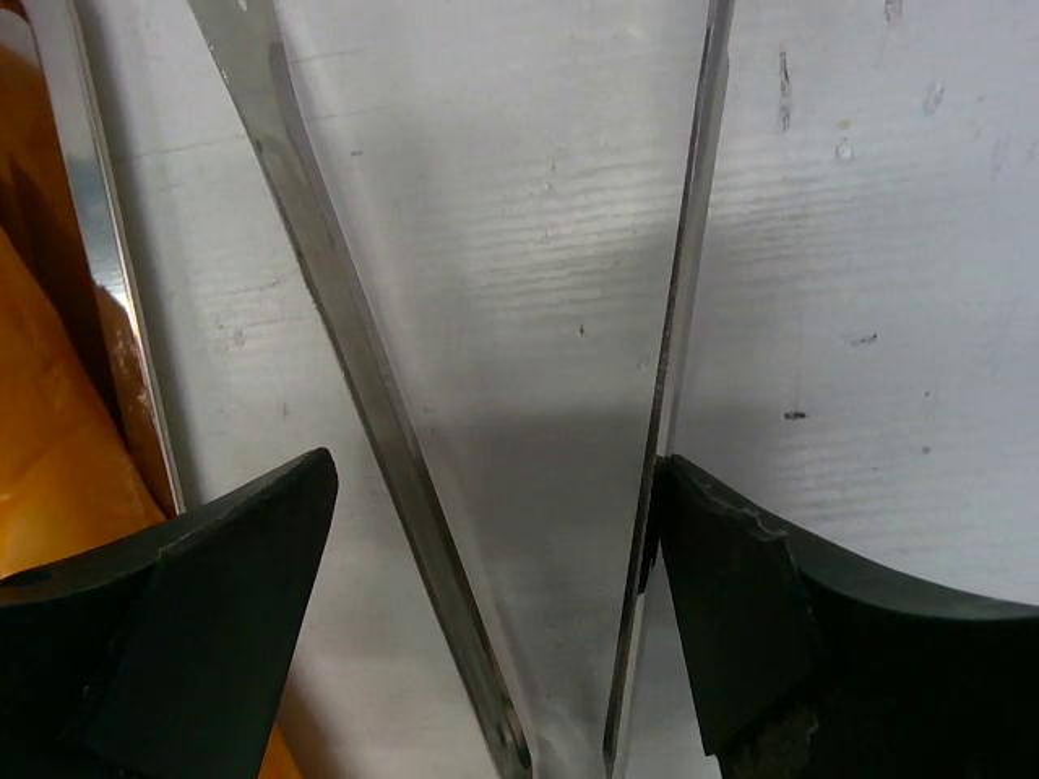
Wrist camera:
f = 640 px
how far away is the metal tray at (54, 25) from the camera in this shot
It's roughly 15.3 cm from the lens.
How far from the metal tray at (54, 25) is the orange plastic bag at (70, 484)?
That's roughly 11.1 cm.
